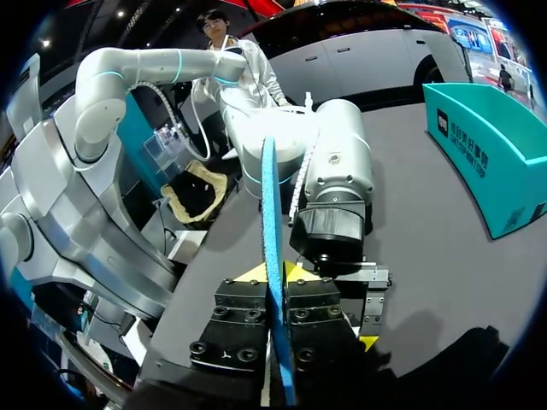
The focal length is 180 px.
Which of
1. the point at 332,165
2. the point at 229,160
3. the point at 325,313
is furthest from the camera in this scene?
the point at 229,160

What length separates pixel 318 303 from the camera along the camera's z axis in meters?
0.073

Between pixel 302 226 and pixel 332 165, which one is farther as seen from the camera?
pixel 332 165

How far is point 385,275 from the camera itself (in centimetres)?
14.3

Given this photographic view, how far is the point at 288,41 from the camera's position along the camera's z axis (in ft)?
5.553

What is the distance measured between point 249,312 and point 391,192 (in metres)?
0.322

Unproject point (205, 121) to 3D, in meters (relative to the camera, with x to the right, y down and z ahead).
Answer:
(-1.273, -1.329, 2.841)

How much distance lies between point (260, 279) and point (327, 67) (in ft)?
7.974

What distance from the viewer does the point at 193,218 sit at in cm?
153.6

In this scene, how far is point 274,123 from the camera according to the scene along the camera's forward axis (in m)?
0.263

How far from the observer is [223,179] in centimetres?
171.3

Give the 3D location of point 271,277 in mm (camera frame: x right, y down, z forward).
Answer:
(-3, 43, 90)

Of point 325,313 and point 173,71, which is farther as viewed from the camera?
point 173,71

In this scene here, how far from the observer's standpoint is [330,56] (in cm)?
164.8

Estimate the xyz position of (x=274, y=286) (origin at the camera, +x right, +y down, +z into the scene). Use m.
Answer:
(-0.001, 0.048, 0.088)

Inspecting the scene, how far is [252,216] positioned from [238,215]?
0.158 ft

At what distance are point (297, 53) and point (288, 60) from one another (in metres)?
0.151

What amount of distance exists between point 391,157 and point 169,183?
1.964 m

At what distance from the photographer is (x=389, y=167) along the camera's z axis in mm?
339

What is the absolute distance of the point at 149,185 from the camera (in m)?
1.720

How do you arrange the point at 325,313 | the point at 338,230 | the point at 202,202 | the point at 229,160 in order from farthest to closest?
1. the point at 229,160
2. the point at 202,202
3. the point at 338,230
4. the point at 325,313

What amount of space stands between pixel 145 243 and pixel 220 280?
1.662 feet

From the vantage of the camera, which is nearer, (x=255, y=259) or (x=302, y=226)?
(x=302, y=226)
